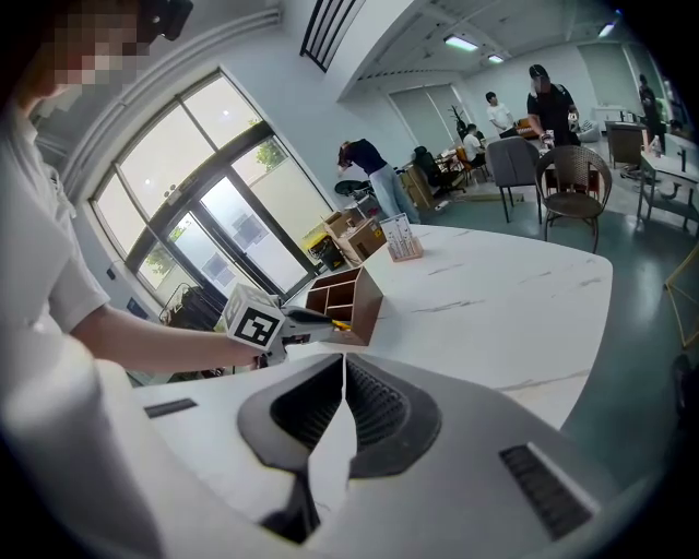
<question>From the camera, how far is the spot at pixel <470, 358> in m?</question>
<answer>about 0.22 meters</answer>
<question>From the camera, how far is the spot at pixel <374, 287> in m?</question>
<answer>about 0.44 meters</answer>
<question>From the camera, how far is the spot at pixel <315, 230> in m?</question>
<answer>about 2.89 meters</answer>
